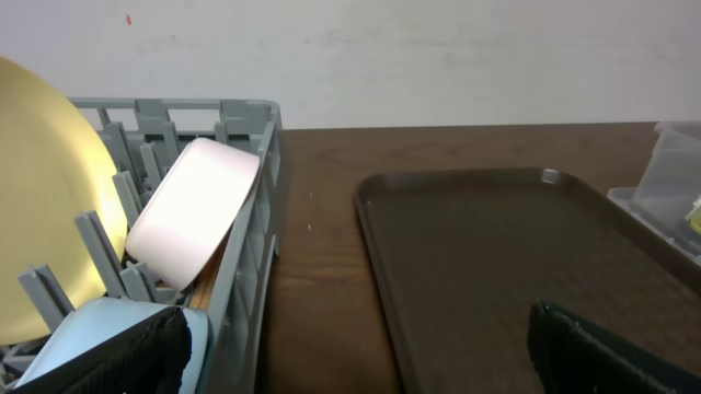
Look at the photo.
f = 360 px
- Of the white bowl located at [186, 218] and the yellow plate located at [57, 164], which is nearer to your fingertips?
- the white bowl
